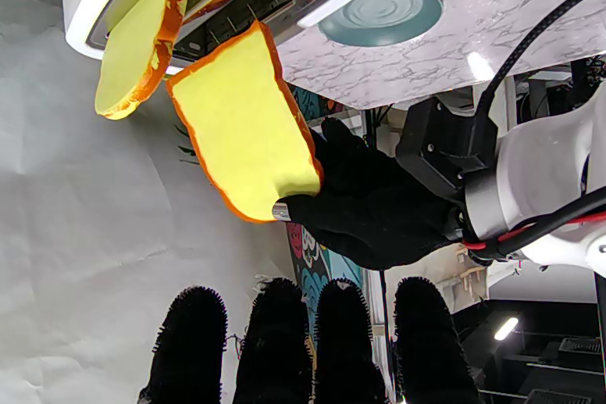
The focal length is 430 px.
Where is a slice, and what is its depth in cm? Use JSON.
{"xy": [251, 139], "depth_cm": 30.8}
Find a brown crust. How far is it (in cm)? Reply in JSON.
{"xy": [258, 26], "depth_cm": 26.9}
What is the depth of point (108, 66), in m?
0.289
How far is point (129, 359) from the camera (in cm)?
73.9
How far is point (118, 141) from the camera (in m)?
0.871
